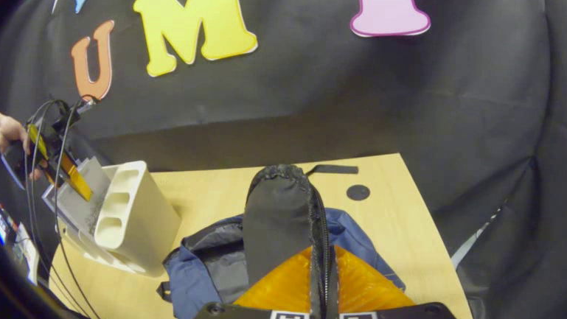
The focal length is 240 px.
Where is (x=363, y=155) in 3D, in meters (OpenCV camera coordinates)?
(0.222, -0.016, 0.654)

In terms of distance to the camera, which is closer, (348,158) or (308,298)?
(308,298)

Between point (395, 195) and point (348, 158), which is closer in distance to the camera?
point (395, 195)

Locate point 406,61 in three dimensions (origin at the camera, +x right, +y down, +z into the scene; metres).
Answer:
(0.259, -0.249, 0.440)

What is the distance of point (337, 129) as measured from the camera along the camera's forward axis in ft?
1.977

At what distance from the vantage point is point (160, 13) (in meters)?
0.485

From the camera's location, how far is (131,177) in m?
0.498

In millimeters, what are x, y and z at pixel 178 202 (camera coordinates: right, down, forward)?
(-319, 140, 669)

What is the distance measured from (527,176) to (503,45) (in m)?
0.479

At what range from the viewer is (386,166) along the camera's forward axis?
60.8 centimetres

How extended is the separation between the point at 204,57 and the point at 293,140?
346 mm

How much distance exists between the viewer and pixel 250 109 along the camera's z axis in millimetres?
600

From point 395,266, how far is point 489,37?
0.604 m

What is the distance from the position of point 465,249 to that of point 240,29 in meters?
1.282

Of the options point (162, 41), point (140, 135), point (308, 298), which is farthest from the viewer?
point (140, 135)

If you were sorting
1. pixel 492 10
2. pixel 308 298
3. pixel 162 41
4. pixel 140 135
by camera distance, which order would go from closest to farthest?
pixel 308 298, pixel 492 10, pixel 162 41, pixel 140 135

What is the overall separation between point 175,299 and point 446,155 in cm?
75.9

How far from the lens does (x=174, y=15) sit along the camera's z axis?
1.599 ft

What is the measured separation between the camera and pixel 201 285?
371 millimetres

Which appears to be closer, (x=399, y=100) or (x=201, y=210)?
(x=399, y=100)

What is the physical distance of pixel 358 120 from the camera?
57.6 cm

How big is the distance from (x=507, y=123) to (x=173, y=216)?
92.4 centimetres

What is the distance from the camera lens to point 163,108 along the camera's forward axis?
26.16 inches
